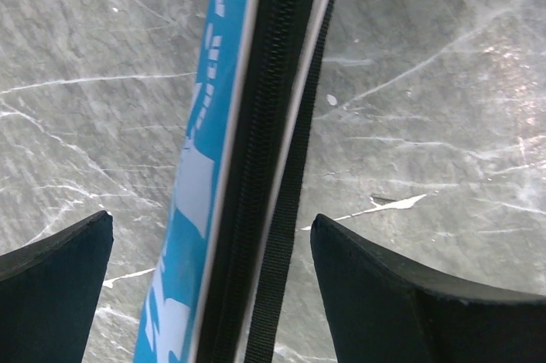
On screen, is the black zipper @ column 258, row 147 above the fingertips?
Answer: yes
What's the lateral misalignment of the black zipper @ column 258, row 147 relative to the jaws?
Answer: 1.6 cm right
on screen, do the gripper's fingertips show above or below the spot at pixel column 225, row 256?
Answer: above
